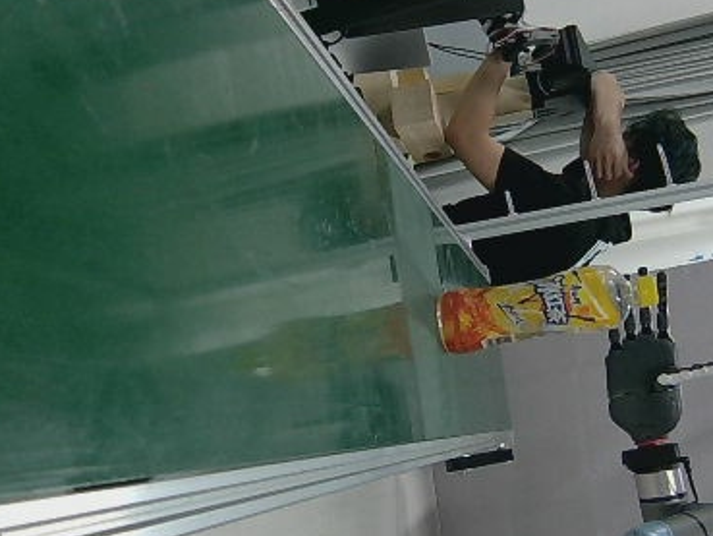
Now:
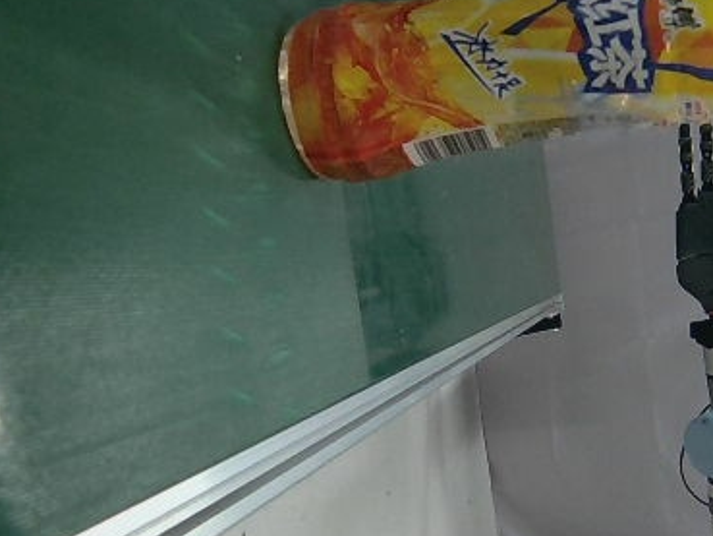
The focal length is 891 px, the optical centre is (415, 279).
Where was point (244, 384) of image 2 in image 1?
[329, 413]
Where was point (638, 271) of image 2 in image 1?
[579, 414]
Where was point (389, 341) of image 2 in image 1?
[394, 419]
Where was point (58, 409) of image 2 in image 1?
[271, 393]
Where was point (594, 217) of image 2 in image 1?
[539, 366]
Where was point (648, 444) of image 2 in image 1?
out of view
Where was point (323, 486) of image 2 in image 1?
out of view
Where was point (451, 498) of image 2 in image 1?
out of view
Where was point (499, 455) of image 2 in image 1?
out of view
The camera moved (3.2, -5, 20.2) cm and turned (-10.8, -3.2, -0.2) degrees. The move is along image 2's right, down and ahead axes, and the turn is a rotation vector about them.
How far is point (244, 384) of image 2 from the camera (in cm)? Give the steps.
In image 1: (329, 413)
Lens distortion: small
With the camera's turn undone = (329, 413) rotated by (10.8, 3.2, 0.2) degrees = (380, 244)
Shift in y = 244 - 384 = -140 px
Pixels from centre = 244 - 279 = -35 px
Depth = (focal length * move down - pixels from centre * move ahead) / shift = (891 * (-5) - (-35) * 20.2) / (-140) = (-4455 - (-707)) / (-140) = -3748 / (-140) = 26.8 cm
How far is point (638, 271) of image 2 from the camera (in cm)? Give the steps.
In image 1: (579, 414)
Lens distortion: small
With the camera's turn undone = (579, 414) rotated by (10.8, 3.2, 0.2) degrees = (629, 246)
Shift in y = 246 - 271 = -25 px
Pixels from centre = 246 - 279 = -33 px
Depth = (focal length * move down - pixels from centre * move ahead) / shift = (891 * (-5) - (-33) * 20.2) / (-25) = (-4455 - (-666.6)) / (-25) = -3788.4 / (-25) = 151.5 cm
